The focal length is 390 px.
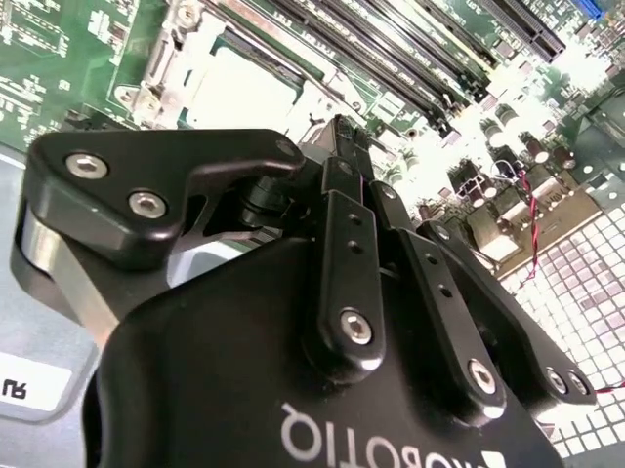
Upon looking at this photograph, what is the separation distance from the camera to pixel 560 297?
0.18m

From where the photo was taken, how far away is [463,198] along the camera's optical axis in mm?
220

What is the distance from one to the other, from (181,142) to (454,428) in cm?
8.6

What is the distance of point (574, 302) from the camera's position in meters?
0.17

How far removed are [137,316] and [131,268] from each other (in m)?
0.02

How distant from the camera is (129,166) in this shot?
0.08m

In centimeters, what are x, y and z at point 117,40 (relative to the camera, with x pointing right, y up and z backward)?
(-8.3, 8.3, -16.6)

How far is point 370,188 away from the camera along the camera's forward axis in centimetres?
13.4

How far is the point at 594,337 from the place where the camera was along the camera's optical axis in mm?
163

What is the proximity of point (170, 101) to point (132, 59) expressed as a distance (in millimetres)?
24

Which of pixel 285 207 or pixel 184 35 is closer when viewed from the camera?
pixel 285 207

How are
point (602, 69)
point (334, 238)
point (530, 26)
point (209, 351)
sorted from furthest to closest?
point (602, 69), point (530, 26), point (334, 238), point (209, 351)

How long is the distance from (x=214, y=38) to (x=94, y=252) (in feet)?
0.39

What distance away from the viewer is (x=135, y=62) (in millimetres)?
172

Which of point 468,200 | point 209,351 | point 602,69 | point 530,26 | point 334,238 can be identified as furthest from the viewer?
point 468,200

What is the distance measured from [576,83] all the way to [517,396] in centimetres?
15.5

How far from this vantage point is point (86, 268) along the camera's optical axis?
7.1 cm

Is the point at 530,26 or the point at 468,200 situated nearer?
the point at 530,26

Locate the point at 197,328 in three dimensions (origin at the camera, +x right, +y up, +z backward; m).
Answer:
(-0.018, -0.015, -0.063)

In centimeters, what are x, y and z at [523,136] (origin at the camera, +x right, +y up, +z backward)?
(10.8, 4.9, -19.4)

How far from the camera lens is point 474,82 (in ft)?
0.53

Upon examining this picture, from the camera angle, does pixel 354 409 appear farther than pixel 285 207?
No

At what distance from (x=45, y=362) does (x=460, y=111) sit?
203mm
